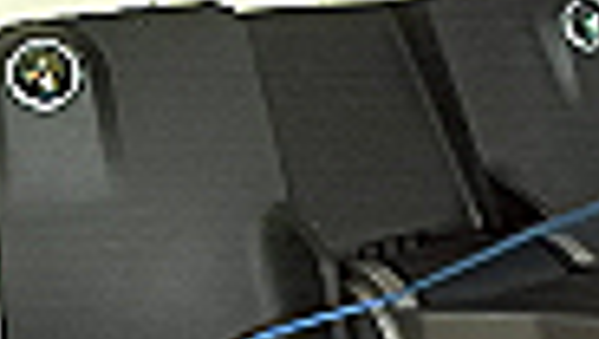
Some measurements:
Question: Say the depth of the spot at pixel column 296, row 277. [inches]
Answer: It's about 17.6 in away.

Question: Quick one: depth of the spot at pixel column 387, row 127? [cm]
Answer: About 56.4 cm from the camera.

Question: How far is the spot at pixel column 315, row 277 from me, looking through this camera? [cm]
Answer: That's 45.1 cm.

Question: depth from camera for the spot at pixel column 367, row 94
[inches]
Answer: The depth is 22.4 in.

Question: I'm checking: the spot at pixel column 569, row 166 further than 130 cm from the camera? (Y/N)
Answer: N

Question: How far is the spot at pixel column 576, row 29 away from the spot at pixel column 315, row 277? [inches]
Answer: It comes to 15.8 in.

